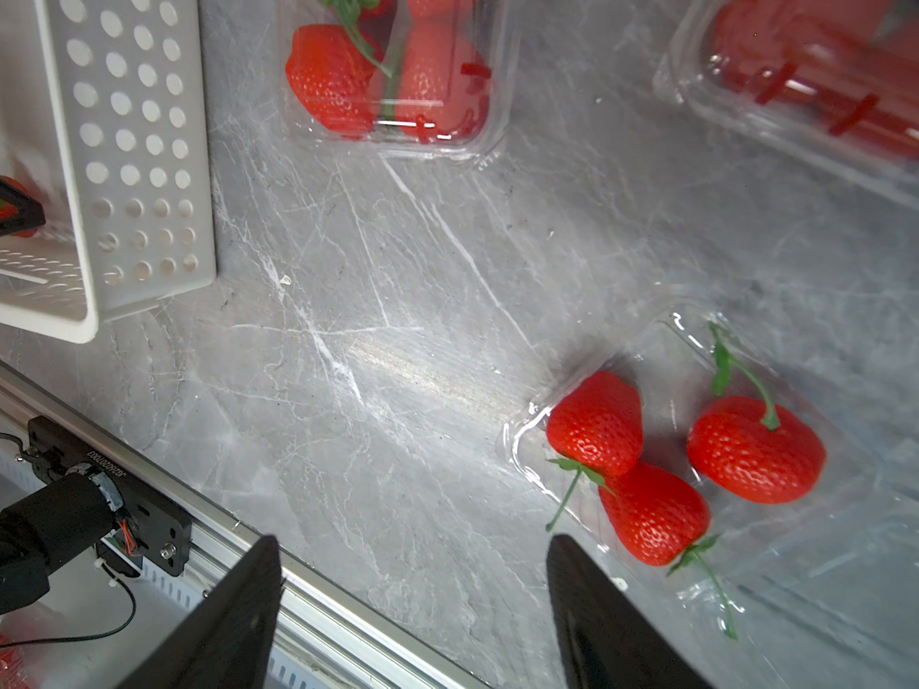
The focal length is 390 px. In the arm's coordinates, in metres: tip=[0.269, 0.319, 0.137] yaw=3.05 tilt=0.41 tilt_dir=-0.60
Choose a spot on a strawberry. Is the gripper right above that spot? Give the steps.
Strawberry: at (328, 70)
Spot straight below the gripper: (499, 378)
Error right in the image ≈ -0.070 m
Error up in the image ≈ 0.129 m
Image right, in the arm's axes = (cos(yaw), sin(yaw)) = (cos(3.05), sin(3.05)) = (-0.996, 0.091)
Image up, in the arm's axes = (-sin(yaw), cos(yaw)) = (-0.091, -0.996)
Move = error right × image right + error up × image up = -0.070 × (-0.996, 0.091) + 0.129 × (-0.091, -0.996) = (0.058, -0.135) m
Goal = tip + move = (0.269, 0.319) + (0.058, -0.135) = (0.327, 0.184) m
Distance to move = √(0.058² + (-0.135)²) = 0.147 m
Lined up (within 0.02 m)? 0.147 ≥ 0.02, so no
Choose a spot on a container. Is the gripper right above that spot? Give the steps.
Container: at (435, 111)
Spot straight below the gripper: (499, 378)
Error right in the image ≈ -0.024 m
Error up in the image ≈ 0.112 m
Image right, in the arm's axes = (cos(yaw), sin(yaw)) = (cos(3.05), sin(3.05)) = (-0.996, 0.091)
Image up, in the arm's axes = (-sin(yaw), cos(yaw)) = (-0.091, -0.996)
Move = error right × image right + error up × image up = -0.024 × (-0.996, 0.091) + 0.112 × (-0.091, -0.996) = (0.014, -0.114) m
Goal = tip + move = (0.269, 0.319) + (0.014, -0.114) = (0.283, 0.205) m
Distance to move = √(0.014² + (-0.114)²) = 0.115 m
Lined up (within 0.02 m)? 0.115 ≥ 0.02, so no
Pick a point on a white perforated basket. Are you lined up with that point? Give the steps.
White perforated basket: at (64, 87)
Spot straight below the gripper: (499, 378)
Error right in the image ≈ -0.169 m
Error up in the image ≈ 0.122 m
Image right, in the arm's axes = (cos(yaw), sin(yaw)) = (cos(3.05), sin(3.05)) = (-0.996, 0.091)
Image up, in the arm's axes = (-sin(yaw), cos(yaw)) = (-0.091, -0.996)
Move = error right × image right + error up × image up = -0.169 × (-0.996, 0.091) + 0.122 × (-0.091, -0.996) = (0.157, -0.137) m
Goal = tip + move = (0.269, 0.319) + (0.157, -0.137) = (0.426, 0.182) m
Distance to move = √(0.157² + (-0.137)²) = 0.208 m
Lined up (within 0.02 m)? 0.208 ≥ 0.02, so no
